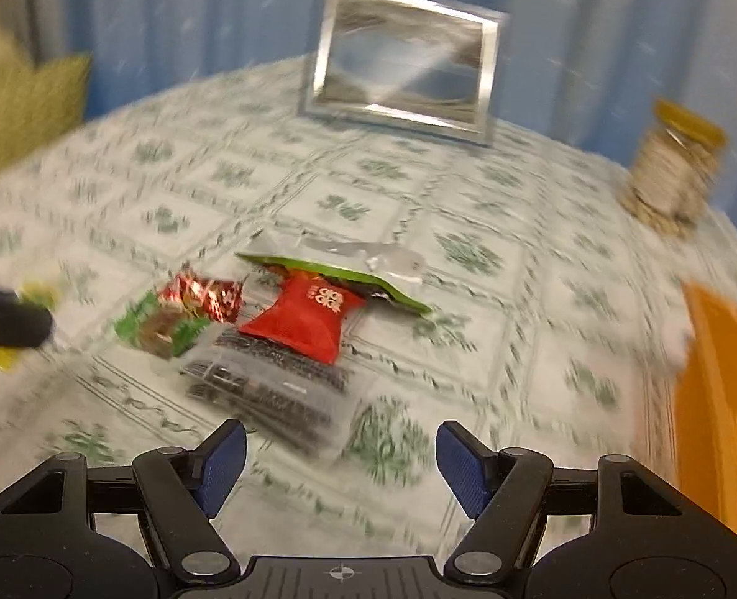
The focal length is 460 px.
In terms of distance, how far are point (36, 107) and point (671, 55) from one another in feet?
3.841

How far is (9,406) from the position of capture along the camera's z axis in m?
0.170

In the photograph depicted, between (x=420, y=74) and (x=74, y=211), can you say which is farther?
(x=420, y=74)

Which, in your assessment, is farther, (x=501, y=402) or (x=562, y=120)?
(x=562, y=120)

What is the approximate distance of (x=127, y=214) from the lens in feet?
1.022

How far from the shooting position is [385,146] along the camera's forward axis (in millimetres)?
477

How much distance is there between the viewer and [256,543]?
152 millimetres

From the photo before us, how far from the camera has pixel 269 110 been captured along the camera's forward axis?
52.1 cm

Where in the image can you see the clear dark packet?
(274,386)

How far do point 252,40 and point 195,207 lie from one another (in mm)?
648

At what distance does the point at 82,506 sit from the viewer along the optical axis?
0.062 metres

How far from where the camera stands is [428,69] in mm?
480

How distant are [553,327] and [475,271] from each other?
0.221 feet

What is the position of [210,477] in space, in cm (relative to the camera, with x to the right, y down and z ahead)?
(-3.4, 3.8, 9.2)

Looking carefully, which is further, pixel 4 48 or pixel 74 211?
pixel 4 48

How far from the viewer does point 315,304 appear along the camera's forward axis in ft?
0.746

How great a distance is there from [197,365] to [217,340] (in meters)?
0.020

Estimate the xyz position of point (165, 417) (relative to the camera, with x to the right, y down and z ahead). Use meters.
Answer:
(-0.089, 0.052, 0.188)
